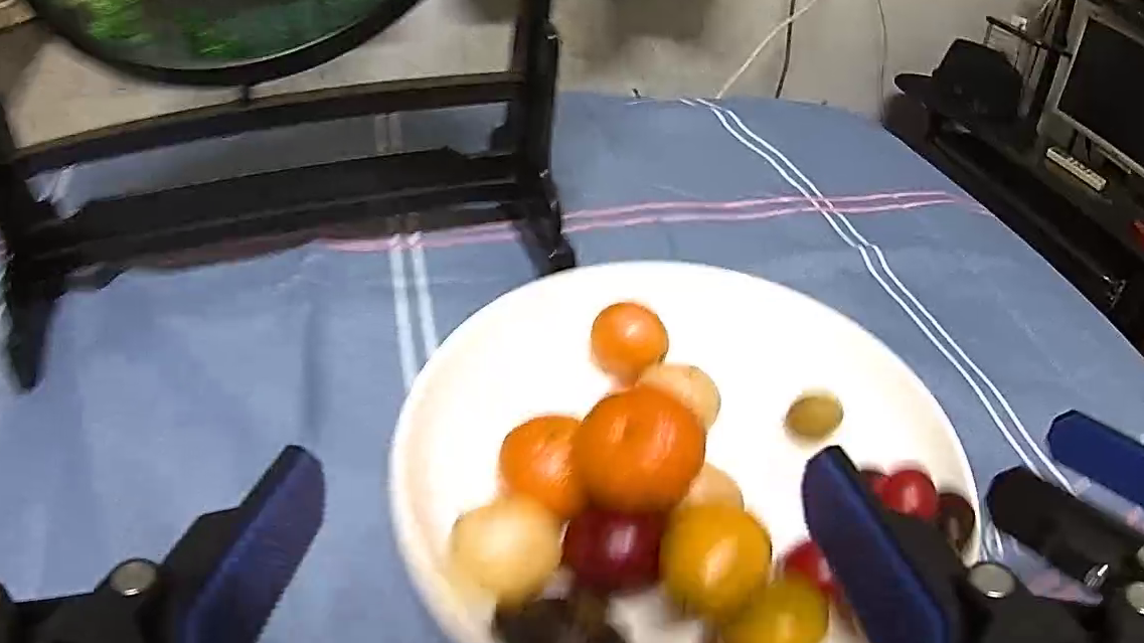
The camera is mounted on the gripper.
Q: Jaw opening for the orange fruit near [641, 444]? I need it in mm.
A: 44
Q: In terms of depth, which comes first from the camera: the orange fruit near [641, 444] or the white plate near [770, 343]?
A: orange fruit
